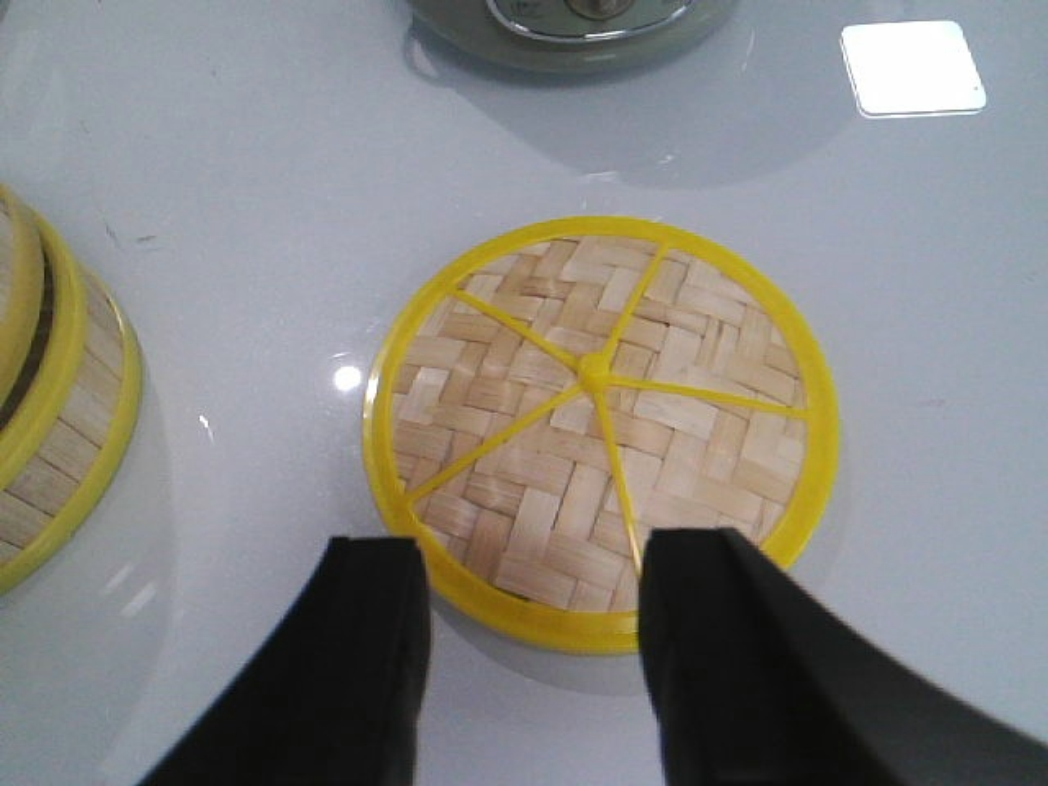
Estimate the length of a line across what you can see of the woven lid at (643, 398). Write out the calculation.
Real size ~ 21.6 cm
Edges: (401, 531), (798, 314)
Size in pixels = sqrt((798 - 401)**2 + (531 - 314)**2) = 452 px
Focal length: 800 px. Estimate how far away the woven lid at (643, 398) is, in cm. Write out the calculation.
Distance from the camera = focal length * real size / size in pixels = 800 * 21.6 / 452 = 38.2 cm
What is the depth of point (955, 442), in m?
0.379
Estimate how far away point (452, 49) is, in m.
0.532
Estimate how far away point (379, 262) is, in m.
0.451
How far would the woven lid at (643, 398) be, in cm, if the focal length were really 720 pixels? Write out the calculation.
Distance from the camera = focal length * real size / size in pixels = 720 * 21.6 / 452 = 34.4 cm
